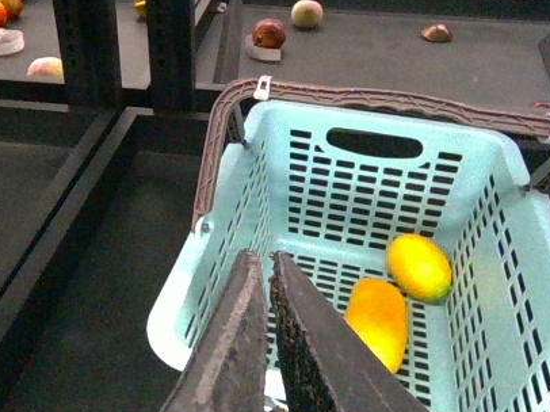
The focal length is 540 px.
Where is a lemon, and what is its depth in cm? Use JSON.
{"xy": [417, 263], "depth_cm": 60.1}
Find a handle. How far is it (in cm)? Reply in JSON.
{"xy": [538, 125], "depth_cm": 38.0}
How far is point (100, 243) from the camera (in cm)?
71.3
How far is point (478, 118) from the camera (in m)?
0.391
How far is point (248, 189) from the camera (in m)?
0.557
